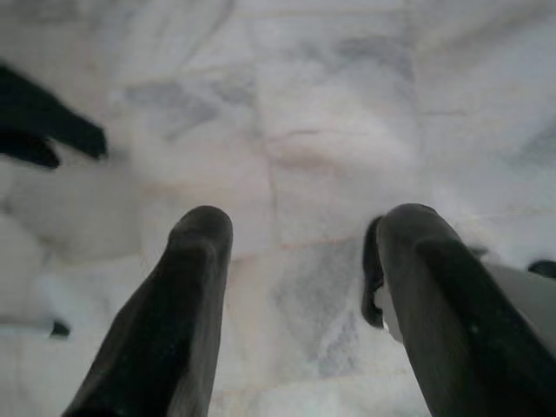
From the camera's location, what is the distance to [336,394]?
618mm

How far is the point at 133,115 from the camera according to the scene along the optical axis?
640 millimetres

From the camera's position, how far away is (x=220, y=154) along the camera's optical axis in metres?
0.62

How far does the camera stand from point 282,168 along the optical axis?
0.61m

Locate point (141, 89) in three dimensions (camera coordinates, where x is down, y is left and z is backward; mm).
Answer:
(-220, 257, -637)

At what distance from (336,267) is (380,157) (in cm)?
20.4

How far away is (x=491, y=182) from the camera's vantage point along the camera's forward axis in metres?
0.58

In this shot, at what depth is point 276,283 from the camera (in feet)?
2.04

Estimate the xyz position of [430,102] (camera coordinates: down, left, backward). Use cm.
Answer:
(-18.1, -25.6, -58.8)

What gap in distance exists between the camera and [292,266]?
0.62 metres

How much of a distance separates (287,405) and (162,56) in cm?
67.7

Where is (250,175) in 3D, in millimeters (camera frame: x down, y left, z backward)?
(-58, 52, -618)

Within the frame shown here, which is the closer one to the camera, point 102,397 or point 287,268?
point 102,397

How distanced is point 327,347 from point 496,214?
0.37 meters

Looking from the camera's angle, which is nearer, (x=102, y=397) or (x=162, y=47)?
(x=102, y=397)

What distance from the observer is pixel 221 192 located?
0.62 meters

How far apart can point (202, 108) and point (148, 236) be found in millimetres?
257

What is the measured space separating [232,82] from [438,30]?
364 millimetres

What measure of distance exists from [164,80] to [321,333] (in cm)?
53.8

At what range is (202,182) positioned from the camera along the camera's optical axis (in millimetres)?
626
